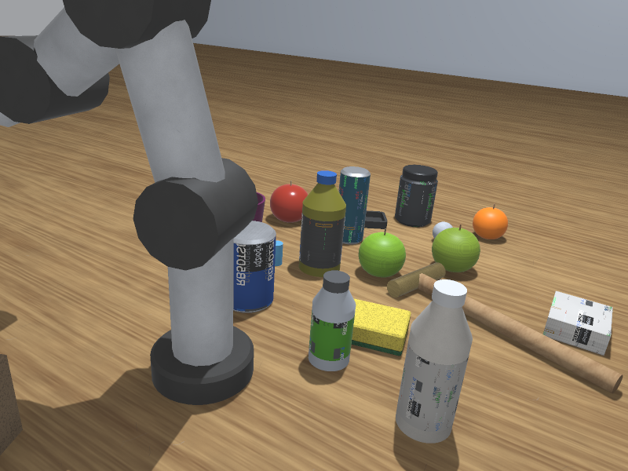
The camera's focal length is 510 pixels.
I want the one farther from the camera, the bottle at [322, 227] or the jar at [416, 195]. the jar
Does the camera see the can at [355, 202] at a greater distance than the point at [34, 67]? yep
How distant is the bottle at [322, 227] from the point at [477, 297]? about 26.2 cm
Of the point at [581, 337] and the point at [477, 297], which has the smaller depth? the point at [581, 337]
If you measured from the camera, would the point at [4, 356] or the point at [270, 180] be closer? the point at [4, 356]
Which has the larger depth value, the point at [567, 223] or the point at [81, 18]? the point at [567, 223]
